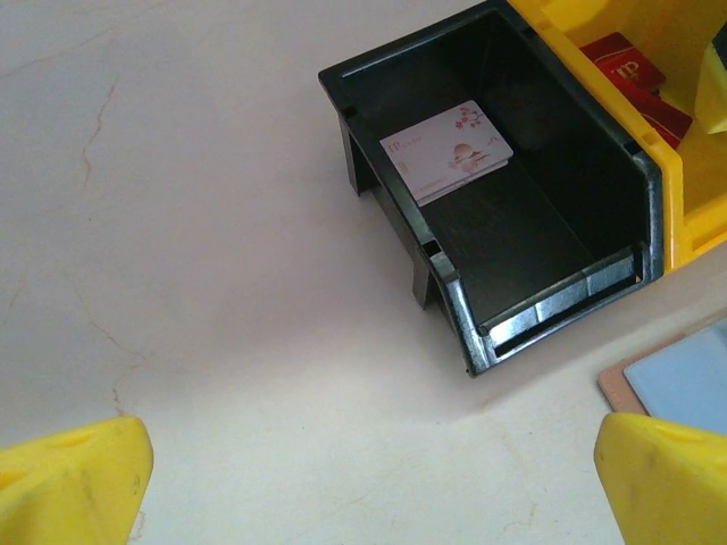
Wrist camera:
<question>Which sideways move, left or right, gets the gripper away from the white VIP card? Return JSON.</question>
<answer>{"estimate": "left"}</answer>
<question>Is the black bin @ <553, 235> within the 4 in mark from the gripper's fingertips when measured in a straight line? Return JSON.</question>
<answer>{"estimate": false}</answer>
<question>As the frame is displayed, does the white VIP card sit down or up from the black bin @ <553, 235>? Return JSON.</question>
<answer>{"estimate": "up"}</answer>
